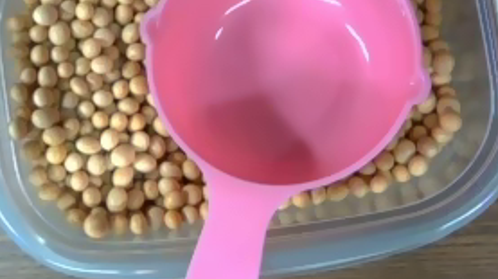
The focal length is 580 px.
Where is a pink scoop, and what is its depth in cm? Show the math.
Position in the image: (290, 83)
Edges: (147, 50), (316, 184)
Size in the image = sqrt((316 - 147)^2 + (184 - 50)^2) = 216 px
Physical size ≈ 5.9 cm
Distance = focal length * physical size / size in the image = 580 * 5.9 / 216 = 15.8 cm
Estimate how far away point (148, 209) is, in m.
0.188
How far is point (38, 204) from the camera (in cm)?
18.0
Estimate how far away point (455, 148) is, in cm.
17.0
